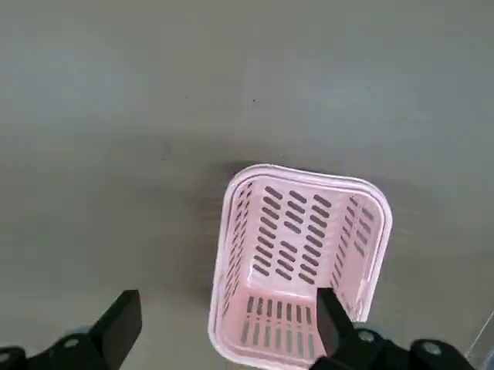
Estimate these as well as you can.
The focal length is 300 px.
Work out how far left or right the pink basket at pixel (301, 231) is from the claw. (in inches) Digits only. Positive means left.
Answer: -3.9
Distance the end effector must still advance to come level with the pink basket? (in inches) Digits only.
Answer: 13.9
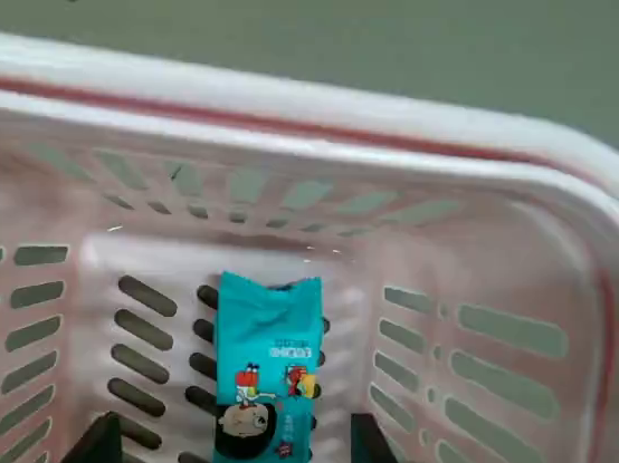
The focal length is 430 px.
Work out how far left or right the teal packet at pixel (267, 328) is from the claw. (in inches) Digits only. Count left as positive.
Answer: -0.4
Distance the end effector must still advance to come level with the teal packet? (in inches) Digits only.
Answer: 1.9
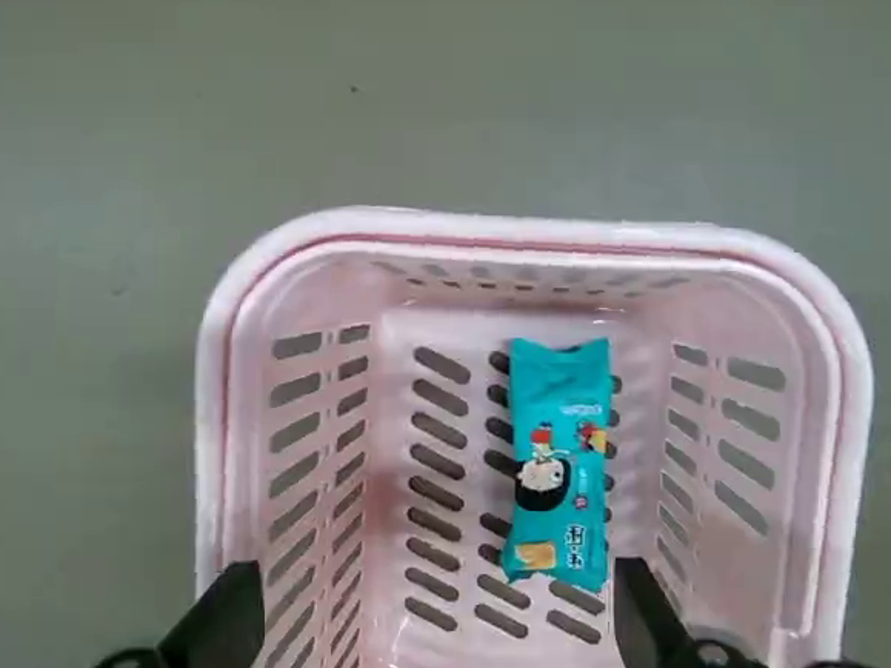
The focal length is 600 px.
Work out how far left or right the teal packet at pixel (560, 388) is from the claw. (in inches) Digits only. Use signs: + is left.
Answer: -2.0
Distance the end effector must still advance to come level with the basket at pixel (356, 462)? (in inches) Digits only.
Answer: 5.7
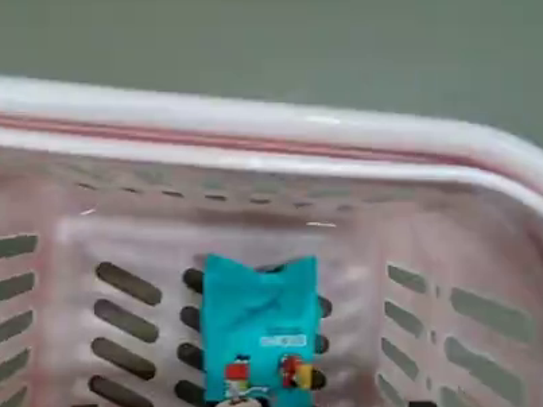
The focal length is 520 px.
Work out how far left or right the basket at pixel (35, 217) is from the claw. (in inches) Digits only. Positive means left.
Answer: 3.8
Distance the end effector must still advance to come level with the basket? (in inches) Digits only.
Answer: 2.7
